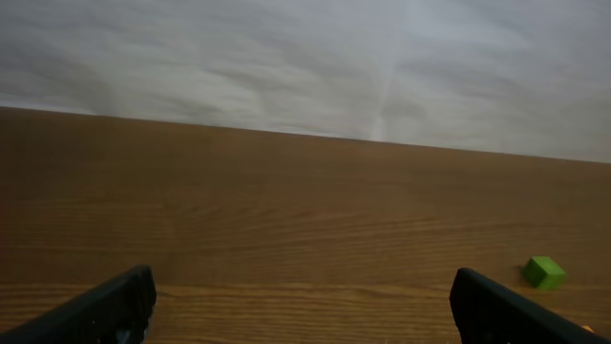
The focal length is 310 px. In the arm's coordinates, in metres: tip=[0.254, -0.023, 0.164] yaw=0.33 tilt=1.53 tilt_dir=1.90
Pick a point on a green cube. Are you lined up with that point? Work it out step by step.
Green cube: at (544, 272)
Where the gripper would land if lowered vertically: below the picture
Gap right in the picture ≈ 0.301 m
Gap up in the picture ≈ 0.195 m
Picture right, in the arm's axes = (cos(yaw), sin(yaw)) = (cos(0.33), sin(0.33)) = (0.946, 0.324)
Picture up, in the arm's axes = (-sin(yaw), cos(yaw)) = (-0.324, 0.946)
Move = gap right × picture right + gap up × picture up = 0.301 × (0.946, 0.324) + 0.195 × (-0.324, 0.946) = (0.222, 0.282) m
New position = tip + move = (0.254, -0.023) + (0.222, 0.282) = (0.476, 0.259) m
Distance to move = √(0.222² + 0.282²) = 0.359 m
Lined up (within 0.02 m)? 0.359 ≥ 0.02, so no
